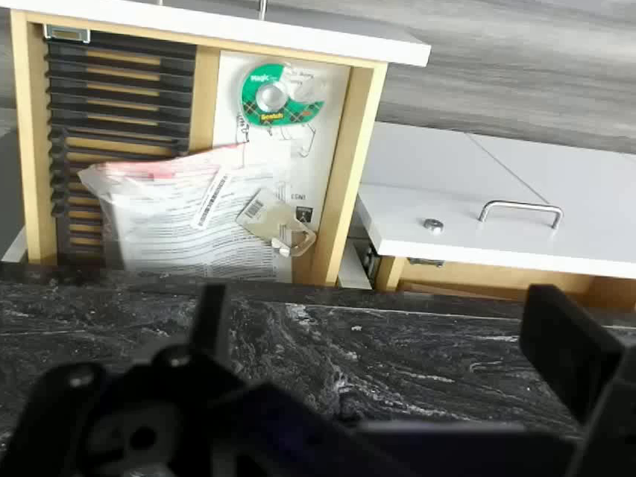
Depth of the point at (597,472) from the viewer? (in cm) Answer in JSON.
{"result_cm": 7.8}
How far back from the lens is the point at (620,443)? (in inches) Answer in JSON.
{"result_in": 3.4}
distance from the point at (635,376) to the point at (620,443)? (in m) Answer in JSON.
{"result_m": 0.031}
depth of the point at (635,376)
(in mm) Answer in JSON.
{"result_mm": 113}
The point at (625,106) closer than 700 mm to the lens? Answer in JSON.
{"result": false}
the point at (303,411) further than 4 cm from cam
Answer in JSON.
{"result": true}
